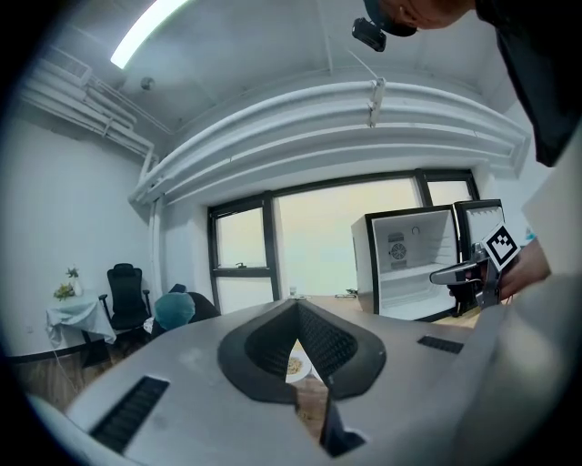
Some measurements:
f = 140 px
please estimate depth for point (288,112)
0.729 m, roughly.
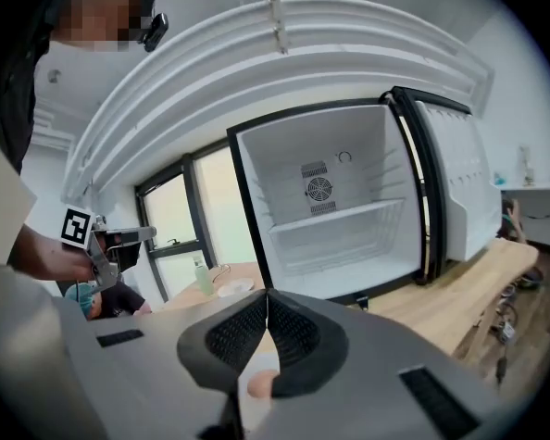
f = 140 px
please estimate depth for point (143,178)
1.187 m, roughly.
